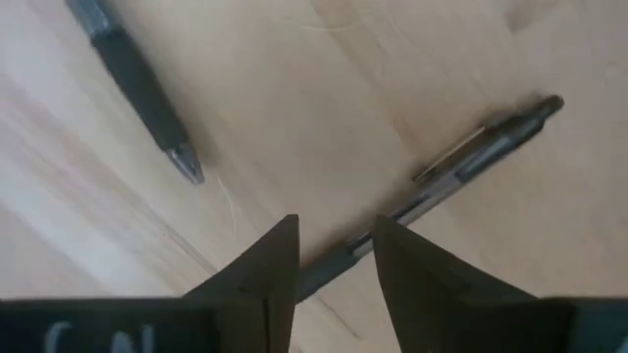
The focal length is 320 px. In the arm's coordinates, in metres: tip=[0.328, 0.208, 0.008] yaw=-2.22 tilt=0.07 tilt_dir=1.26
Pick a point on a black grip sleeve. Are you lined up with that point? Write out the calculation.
Black grip sleeve: pixel (121, 55)
Where the gripper would land: (342, 203)
Gap right in the image ≈ -0.075 m
Gap up in the image ≈ 0.056 m
Image right, in the arm's axes = (cos(yaw), sin(yaw)) = (cos(-2.22), sin(-2.22)) = (-0.605, -0.797)
Image up, in the arm's axes = (-sin(yaw), cos(yaw)) = (0.797, -0.605)
Move = gap right × image right + gap up × image up = -0.075 × (-0.605, -0.797) + 0.056 × (0.797, -0.605) = (0.090, 0.026) m
Target = tip + move = (0.328, 0.208) + (0.090, 0.026) = (0.418, 0.234) m
Length of the move = √(0.090² + 0.026²) = 0.094 m
Lined up (within 0.02 m)? 0.094 ≥ 0.02, so no
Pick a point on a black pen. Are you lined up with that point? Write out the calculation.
Black pen: pixel (131, 74)
Where the gripper would land: (342, 203)
Gap right in the image ≈ -0.072 m
Gap up in the image ≈ 0.051 m
Image right, in the arm's axes = (cos(yaw), sin(yaw)) = (cos(-2.22), sin(-2.22)) = (-0.605, -0.797)
Image up, in the arm's axes = (-sin(yaw), cos(yaw)) = (0.797, -0.605)
Move = gap right × image right + gap up × image up = -0.072 × (-0.605, -0.797) + 0.051 × (0.797, -0.605) = (0.084, 0.027) m
Target = tip + move = (0.328, 0.208) + (0.084, 0.027) = (0.412, 0.235) m
Length of the move = √(0.084² + 0.027²) = 0.088 m
Lined up (within 0.02 m)? 0.088 ≥ 0.02, so no
